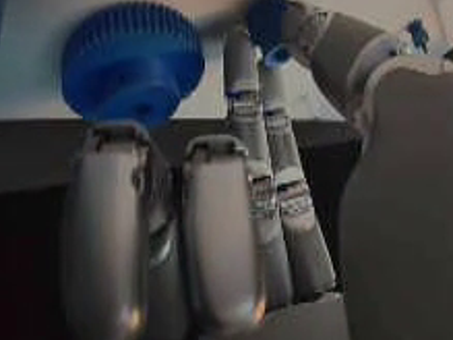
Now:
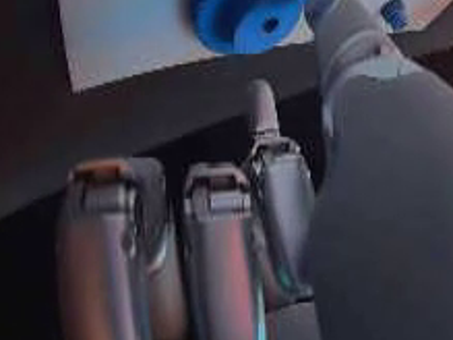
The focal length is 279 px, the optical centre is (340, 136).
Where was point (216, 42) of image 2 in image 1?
[83, 110]
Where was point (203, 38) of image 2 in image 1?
[70, 103]
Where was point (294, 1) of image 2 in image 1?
[169, 91]
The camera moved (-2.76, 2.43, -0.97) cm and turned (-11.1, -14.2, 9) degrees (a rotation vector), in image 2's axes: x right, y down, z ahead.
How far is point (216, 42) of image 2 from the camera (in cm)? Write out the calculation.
Match in image 1: (83, 110)
Lens distortion: too large to triangulate
Estimated depth ~ 12.2 cm
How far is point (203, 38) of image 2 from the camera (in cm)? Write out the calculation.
Match in image 1: (70, 103)
Lens distortion: too large to triangulate
Estimated depth ~ 11.7 cm
